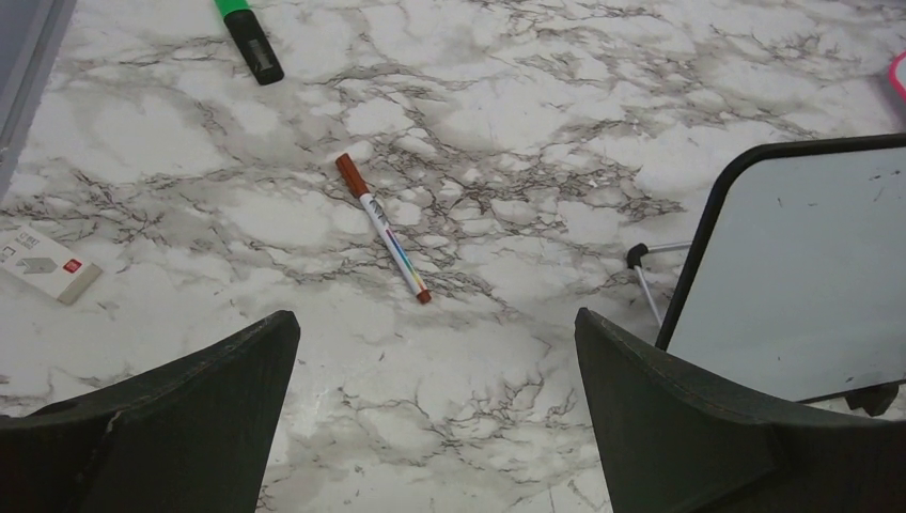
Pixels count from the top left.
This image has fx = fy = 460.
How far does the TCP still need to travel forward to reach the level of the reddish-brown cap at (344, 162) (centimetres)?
21.9 centimetres
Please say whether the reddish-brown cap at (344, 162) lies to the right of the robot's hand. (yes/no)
no
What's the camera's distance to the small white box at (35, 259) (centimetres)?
30.5 centimetres
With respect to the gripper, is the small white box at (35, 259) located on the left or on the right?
left
